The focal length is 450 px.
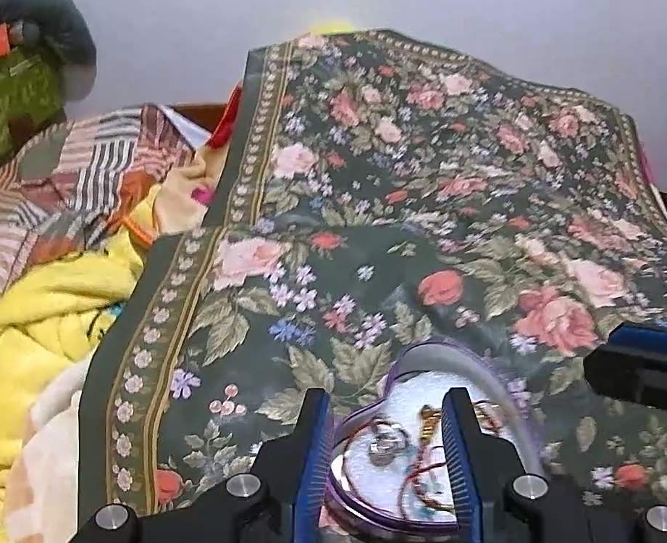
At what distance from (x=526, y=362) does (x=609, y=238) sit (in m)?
0.410

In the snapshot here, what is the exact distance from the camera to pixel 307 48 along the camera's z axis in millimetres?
610

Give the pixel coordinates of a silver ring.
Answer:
[385, 445]

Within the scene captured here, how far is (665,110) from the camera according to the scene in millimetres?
1358

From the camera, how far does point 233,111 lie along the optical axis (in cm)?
62.3

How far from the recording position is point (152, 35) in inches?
49.84

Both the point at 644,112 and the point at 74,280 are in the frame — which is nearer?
the point at 74,280

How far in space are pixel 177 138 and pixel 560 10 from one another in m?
1.269

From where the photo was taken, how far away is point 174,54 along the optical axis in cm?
131.9

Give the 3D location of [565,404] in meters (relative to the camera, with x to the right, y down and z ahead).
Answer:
(0.130, 0.075, 0.220)

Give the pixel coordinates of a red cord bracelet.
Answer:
(425,493)

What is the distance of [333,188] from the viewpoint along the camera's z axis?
49.6cm

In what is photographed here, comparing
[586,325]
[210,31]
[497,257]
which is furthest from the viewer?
[210,31]

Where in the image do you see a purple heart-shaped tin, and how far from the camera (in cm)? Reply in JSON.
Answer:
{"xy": [432, 363], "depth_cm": 21.7}

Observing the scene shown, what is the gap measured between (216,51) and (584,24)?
49.49 inches

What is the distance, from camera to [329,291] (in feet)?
0.918

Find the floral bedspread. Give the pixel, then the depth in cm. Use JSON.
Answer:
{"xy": [461, 171], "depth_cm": 51.8}

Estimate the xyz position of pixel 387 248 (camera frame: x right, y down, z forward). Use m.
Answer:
(0.036, -0.016, 0.301)

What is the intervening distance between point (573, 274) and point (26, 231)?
71.5 cm

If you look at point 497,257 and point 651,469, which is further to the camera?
point 497,257

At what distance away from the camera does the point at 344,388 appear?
0.769 feet
